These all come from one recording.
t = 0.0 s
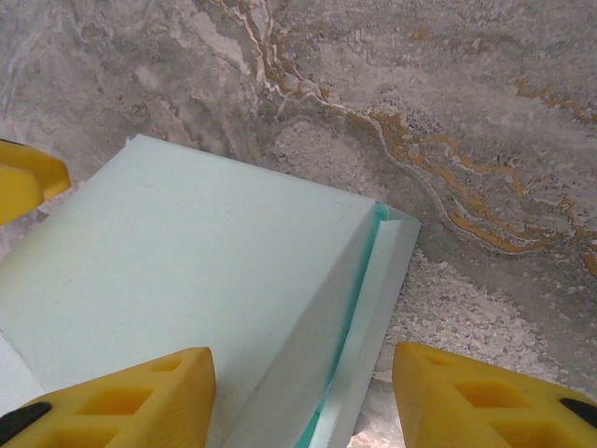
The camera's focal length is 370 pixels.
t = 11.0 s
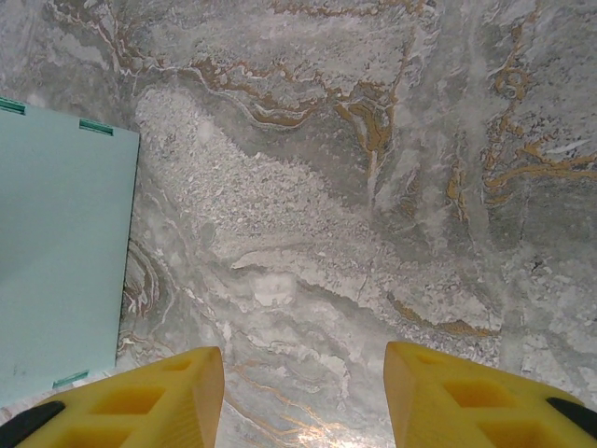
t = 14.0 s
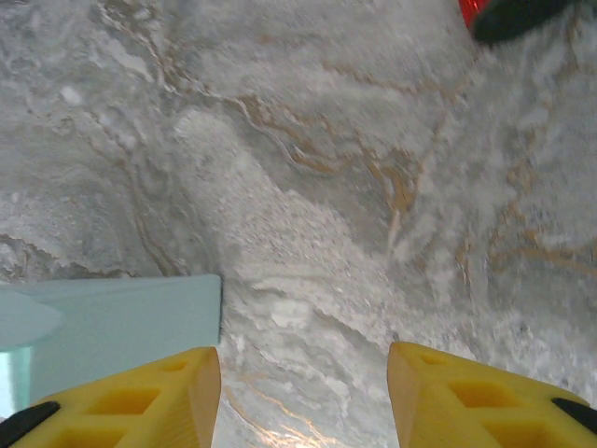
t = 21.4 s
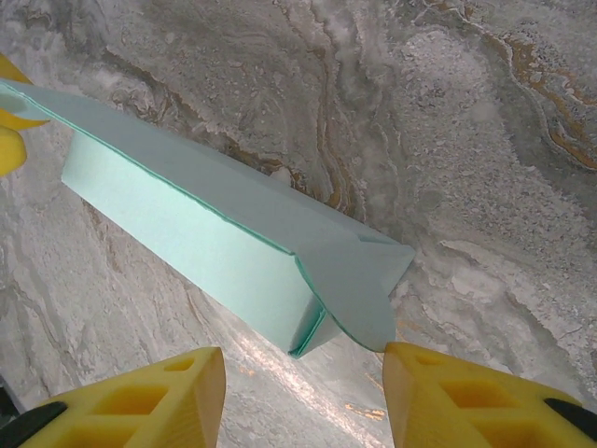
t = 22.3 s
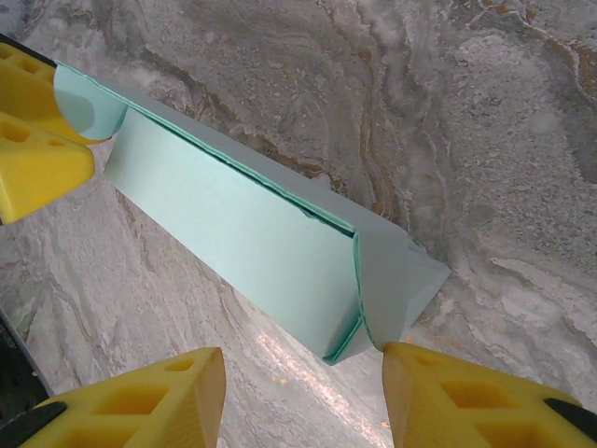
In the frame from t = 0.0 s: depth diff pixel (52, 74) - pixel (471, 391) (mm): 281
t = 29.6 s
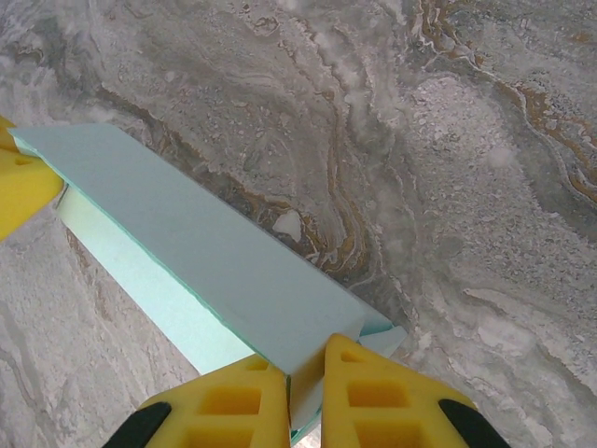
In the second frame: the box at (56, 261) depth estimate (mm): 191
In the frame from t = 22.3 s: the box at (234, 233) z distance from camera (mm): 134
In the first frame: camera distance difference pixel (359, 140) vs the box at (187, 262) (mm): 38
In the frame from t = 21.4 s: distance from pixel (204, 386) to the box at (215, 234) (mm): 59
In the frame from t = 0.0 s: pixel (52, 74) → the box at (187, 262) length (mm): 342
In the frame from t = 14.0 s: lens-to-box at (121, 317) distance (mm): 153
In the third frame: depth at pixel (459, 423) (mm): 57
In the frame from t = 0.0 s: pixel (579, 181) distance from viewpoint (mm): 121
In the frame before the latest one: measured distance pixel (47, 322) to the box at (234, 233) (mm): 350
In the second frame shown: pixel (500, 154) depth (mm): 123
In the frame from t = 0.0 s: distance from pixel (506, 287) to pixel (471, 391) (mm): 73
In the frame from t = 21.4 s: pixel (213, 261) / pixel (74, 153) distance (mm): 94
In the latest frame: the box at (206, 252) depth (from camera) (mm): 113
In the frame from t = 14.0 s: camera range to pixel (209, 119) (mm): 232
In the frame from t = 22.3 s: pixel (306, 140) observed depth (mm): 250
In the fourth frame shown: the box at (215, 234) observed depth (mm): 127
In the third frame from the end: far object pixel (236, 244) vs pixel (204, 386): pixel (236, 244)
